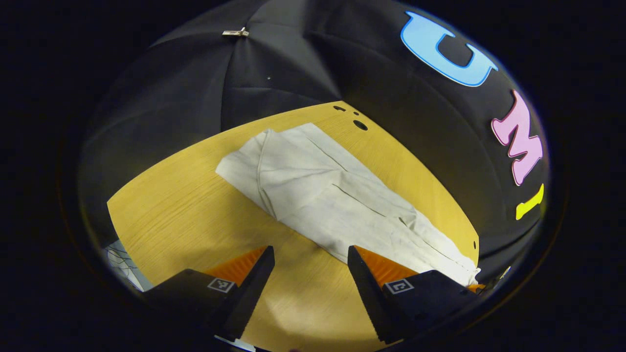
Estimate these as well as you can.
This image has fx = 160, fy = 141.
Point [417, 164] lies at roughly 0.500 m from the camera.
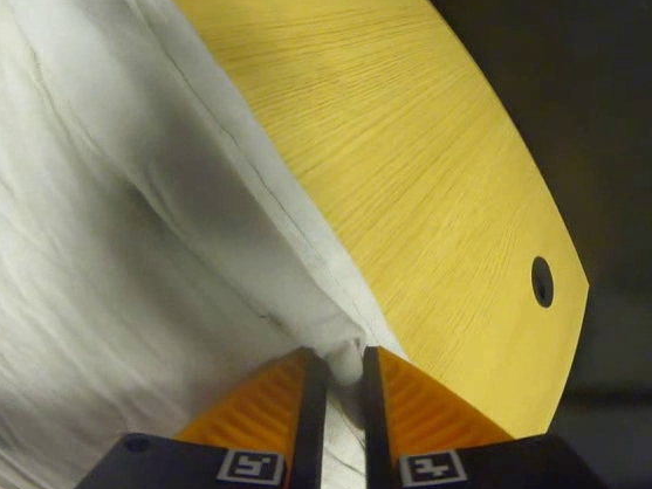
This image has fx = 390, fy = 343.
Point [393, 181] lies at roughly 0.210 m from the camera.
